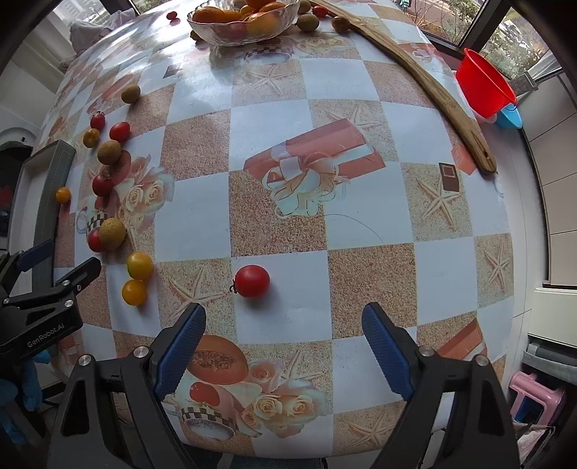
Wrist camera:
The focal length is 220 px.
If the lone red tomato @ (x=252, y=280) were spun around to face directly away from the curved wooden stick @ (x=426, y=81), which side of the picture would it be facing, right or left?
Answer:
left
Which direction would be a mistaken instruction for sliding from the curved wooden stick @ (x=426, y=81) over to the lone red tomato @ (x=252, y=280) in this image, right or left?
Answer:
right
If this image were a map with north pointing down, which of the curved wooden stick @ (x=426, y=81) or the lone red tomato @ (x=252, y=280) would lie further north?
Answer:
the lone red tomato
